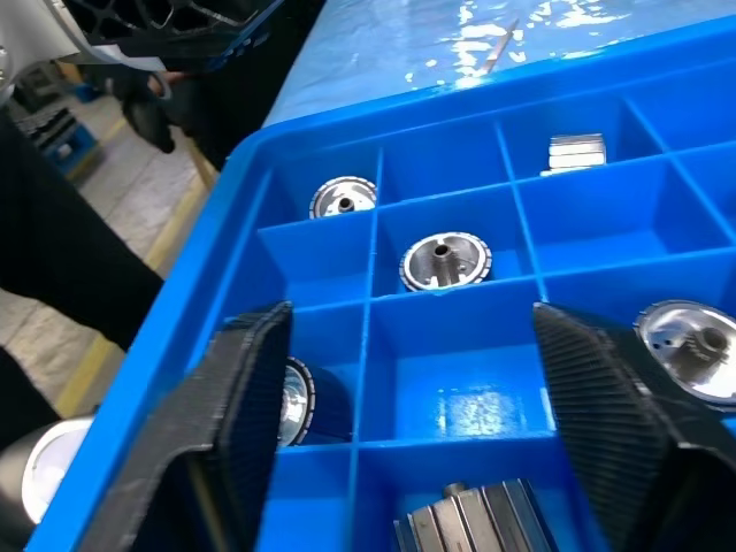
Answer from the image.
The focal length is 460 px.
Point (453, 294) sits 146 millimeters from the camera.
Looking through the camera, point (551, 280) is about 140 millimeters away.
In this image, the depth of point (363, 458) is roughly 122 millimeters.
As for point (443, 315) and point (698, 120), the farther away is point (698, 120).
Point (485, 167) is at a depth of 203 millimeters.
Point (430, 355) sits 165 millimeters from the camera.
